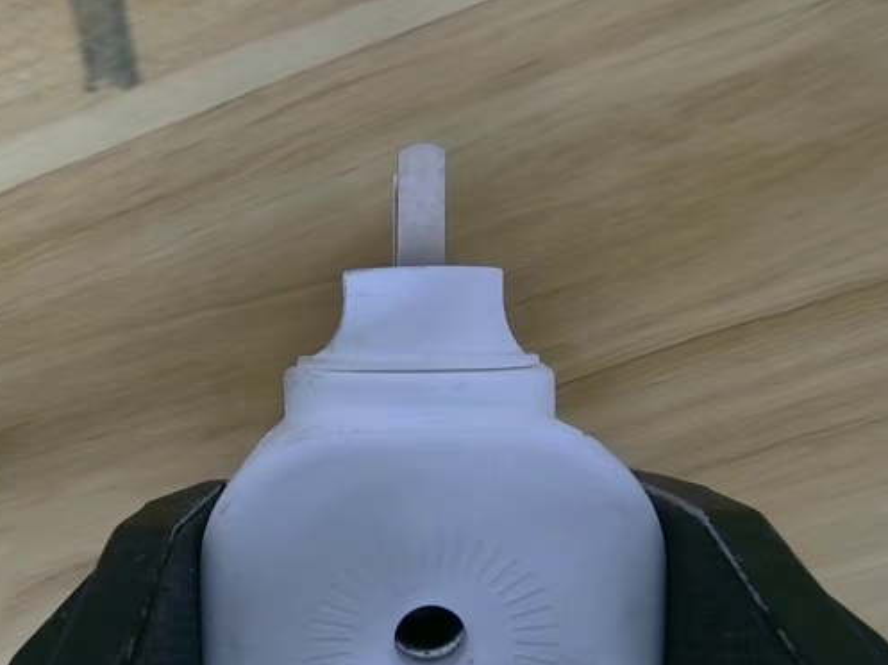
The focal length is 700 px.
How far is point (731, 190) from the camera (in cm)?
11.4
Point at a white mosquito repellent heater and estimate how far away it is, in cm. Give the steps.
Pixel: (431, 622)
Opposite edges: (218, 500), (649, 500)
Size in the image = 649 - 218 = 431 px
Actual size: about 5.1 cm
Distance from the camera = focal length * actual size / size in the image = 700 * 5.1 / 431 = 8.3 cm
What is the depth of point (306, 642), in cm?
8.2
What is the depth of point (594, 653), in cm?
8.1
